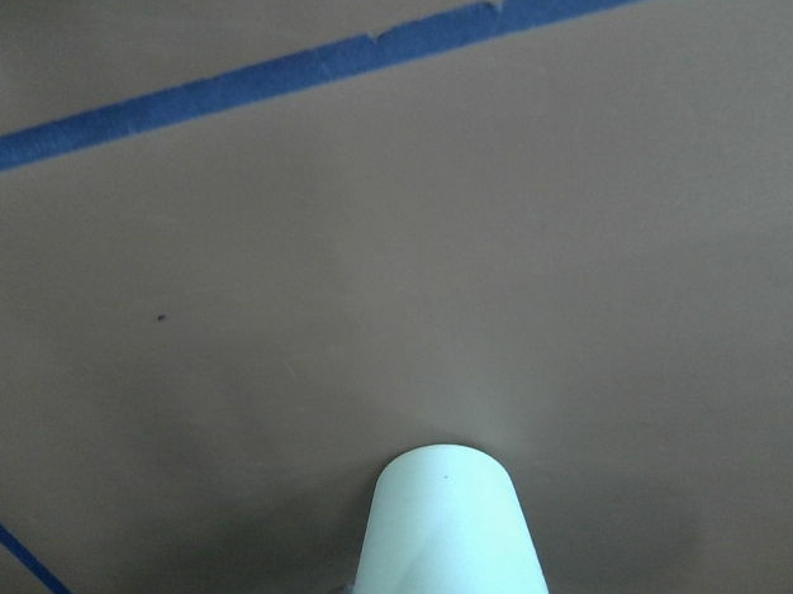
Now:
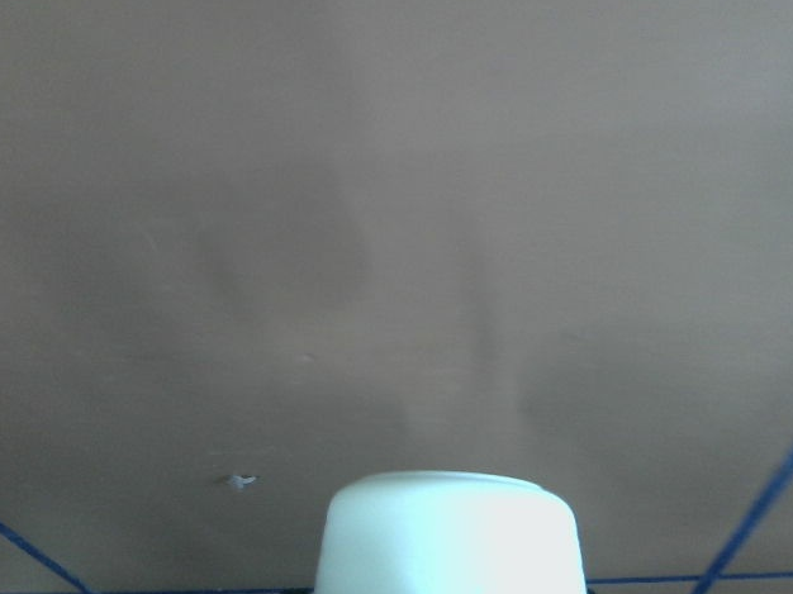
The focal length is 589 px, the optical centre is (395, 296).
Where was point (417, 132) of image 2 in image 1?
[525, 233]
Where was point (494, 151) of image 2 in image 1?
[587, 243]
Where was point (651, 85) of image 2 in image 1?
[711, 184]
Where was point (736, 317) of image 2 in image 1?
out of view
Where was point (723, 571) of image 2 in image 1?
out of view
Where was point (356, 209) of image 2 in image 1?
[474, 297]
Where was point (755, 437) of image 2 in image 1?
out of view
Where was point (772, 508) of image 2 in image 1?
out of view
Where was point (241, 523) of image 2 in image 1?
out of view
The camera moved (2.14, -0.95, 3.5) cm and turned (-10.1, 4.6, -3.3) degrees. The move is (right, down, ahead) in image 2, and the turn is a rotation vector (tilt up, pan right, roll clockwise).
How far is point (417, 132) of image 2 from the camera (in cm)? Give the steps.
Same point in image 1: (525, 233)
Lens distortion: small
Corrected for the turn = (525, 233) rotated by (10.1, -4.6, 3.3) degrees = (486, 133)
Disparity in x = 486 - 417 = 69 px
Pixels from centre = 486 - 395 = 91 px
Depth = (focal length * move right - pixels from centre * move ahead) / disparity = (589 * 2.14 - 91 * 3.5) / 69 = (1260.46 - 318.5) / 69 = 941.96 / 69 = 13.7 cm
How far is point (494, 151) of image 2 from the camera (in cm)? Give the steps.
Same point in image 1: (587, 243)
Lens distortion: small
Corrected for the turn = (587, 243) rotated by (10.1, -4.6, 3.3) degrees = (546, 148)
Disparity in x = 546 - 494 = 52 px
Pixels from centre = 546 - 395 = 151 px
Depth = (focal length * move right - pixels from centre * move ahead) / disparity = (589 * 2.14 - 151 * 3.5) / 52 = (1260.46 - 528.5) / 52 = 731.96 / 52 = 14.1 cm
